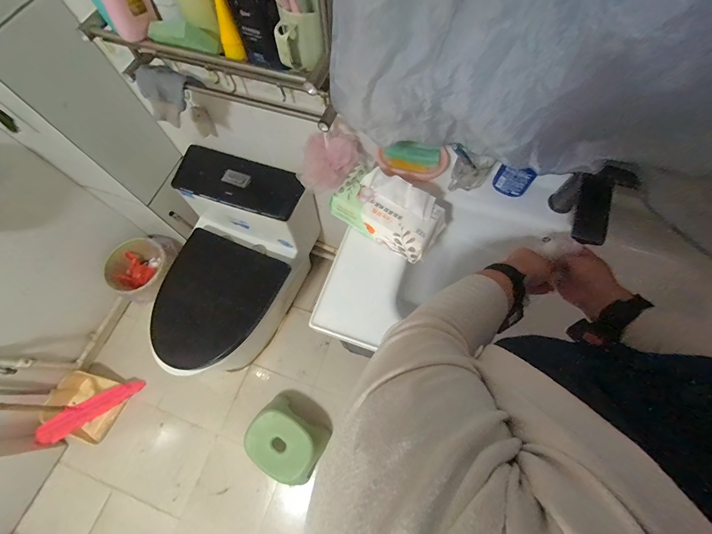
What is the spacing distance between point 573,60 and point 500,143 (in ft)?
0.48

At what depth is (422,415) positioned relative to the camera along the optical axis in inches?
7.23

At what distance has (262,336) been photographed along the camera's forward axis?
144.2 centimetres

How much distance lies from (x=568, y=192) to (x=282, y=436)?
1.16m

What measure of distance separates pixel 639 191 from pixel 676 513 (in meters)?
0.53

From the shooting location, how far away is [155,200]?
1.08 meters

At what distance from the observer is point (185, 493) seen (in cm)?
125.7

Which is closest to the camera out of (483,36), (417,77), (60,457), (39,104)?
(483,36)

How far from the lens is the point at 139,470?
4.203 feet

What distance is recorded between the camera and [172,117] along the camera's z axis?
0.70 m

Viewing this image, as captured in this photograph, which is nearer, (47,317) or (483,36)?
(483,36)

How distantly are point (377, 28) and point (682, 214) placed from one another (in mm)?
531

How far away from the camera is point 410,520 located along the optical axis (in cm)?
12.3

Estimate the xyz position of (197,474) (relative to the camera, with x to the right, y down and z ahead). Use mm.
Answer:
(-660, 866, 1286)

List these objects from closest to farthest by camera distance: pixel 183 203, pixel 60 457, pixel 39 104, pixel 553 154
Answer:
pixel 553 154 → pixel 39 104 → pixel 183 203 → pixel 60 457

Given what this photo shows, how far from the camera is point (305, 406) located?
1.34 m

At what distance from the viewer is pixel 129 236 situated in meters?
1.42

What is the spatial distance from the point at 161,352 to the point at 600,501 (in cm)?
115.2

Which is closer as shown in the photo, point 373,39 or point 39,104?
point 373,39

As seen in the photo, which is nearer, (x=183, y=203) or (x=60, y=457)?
(x=183, y=203)

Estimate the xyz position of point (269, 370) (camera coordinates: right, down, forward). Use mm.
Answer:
(-392, 469, 1400)

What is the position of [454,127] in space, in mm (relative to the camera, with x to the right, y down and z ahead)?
(162, -229, 507)

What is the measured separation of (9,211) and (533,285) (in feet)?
5.09
